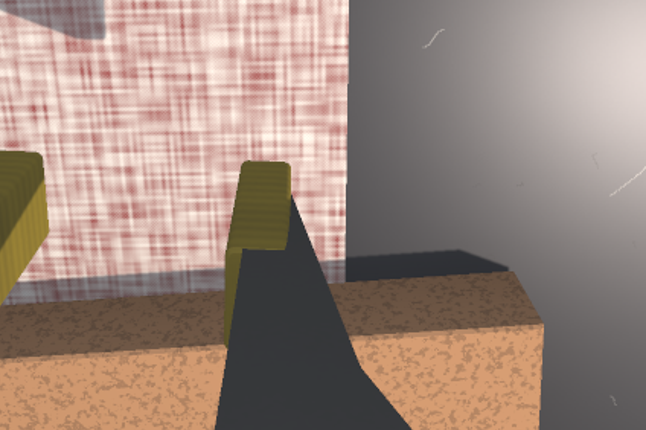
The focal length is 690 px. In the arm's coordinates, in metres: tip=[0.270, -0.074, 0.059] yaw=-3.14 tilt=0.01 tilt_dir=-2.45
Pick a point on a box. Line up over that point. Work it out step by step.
Box: at (166, 372)
Where the gripper would land: (195, 79)
Offset right in the image: about -0.005 m
Offset up in the image: about -0.066 m
Image right, in the arm's axes = (cos(yaw), sin(yaw)) = (cos(-3.14), sin(-3.14)) = (-1.000, -0.002)
Image up, in the arm's axes = (-sin(yaw), cos(yaw)) = (0.002, -1.000)
Move = offset right * image right + offset up * image up = -0.005 * (-1.000, -0.002) + (-0.066) * (0.002, -1.000) = (0.005, 0.066) m
New position = tip + move = (0.270, -0.074) + (0.005, 0.066) = (0.275, -0.008) m
Distance to move = sqrt(0.005^2 + 0.066^2) = 0.066 m
Lined up before moving (within 0.02 m)? 0.066 >= 0.02, so no
